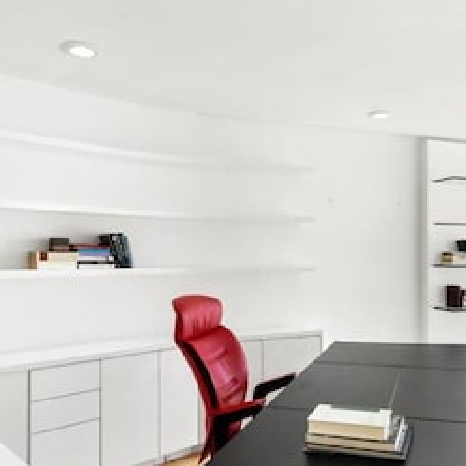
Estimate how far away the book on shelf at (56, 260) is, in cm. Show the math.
Edge pixels: (28, 260), (78, 260)
True span: about 31.4 cm
Apparent span = 78 - 28 = 50 px
Focal length: about 540 px
Depth = focal length * true span / apparent span = 540 * 31.4 / 50 = 339.1 cm
